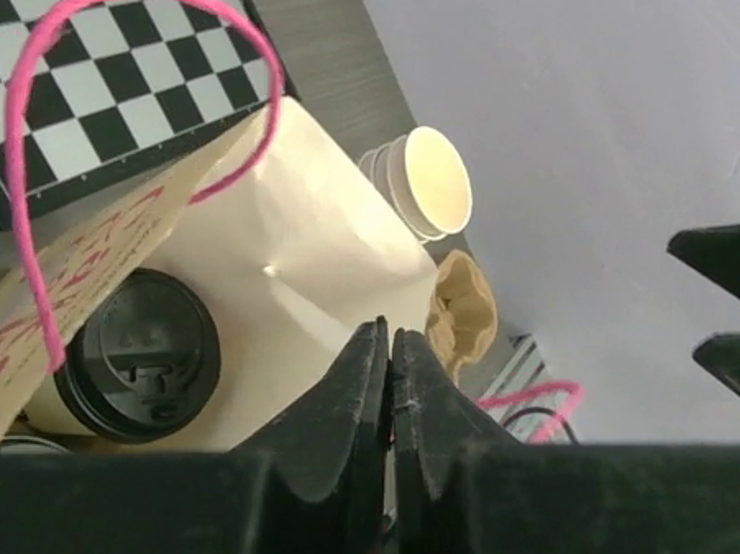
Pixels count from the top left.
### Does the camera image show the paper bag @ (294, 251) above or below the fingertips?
above

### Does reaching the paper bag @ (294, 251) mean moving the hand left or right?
left

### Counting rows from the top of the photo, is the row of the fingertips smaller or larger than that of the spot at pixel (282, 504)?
smaller

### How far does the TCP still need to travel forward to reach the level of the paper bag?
around 5.3 in

